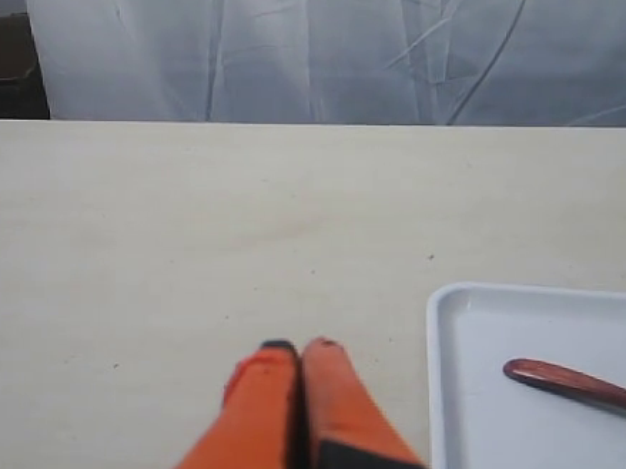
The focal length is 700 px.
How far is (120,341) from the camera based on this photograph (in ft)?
1.374

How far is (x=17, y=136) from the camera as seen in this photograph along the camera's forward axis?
678mm

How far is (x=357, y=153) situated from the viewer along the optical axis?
2.092ft

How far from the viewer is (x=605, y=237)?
511 mm

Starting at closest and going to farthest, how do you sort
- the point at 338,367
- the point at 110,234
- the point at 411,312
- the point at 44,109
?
the point at 338,367 < the point at 411,312 < the point at 110,234 < the point at 44,109

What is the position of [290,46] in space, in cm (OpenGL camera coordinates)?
(-2.6, 21.6, -79.5)

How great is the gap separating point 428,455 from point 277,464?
0.925 feet

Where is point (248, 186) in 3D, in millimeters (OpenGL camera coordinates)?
(-54, 41, -583)

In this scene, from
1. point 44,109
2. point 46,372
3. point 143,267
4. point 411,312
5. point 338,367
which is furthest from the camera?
point 44,109

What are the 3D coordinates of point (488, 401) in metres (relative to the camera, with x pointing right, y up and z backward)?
(0.091, -0.087, -0.374)

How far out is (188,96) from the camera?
0.823 m

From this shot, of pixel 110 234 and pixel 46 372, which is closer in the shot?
pixel 46 372

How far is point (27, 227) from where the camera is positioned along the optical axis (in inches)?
20.93

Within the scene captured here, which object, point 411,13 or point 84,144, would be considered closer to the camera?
point 84,144

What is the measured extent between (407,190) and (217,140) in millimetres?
199

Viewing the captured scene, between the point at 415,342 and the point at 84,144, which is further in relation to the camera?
the point at 84,144

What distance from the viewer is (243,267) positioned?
1.582 feet

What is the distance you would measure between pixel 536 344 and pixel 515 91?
458 mm

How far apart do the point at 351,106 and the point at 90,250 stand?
0.419m

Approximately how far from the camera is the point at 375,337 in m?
0.419

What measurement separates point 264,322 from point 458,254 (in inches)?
5.91

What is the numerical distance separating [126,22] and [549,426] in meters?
0.628

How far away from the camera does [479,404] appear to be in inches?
14.66
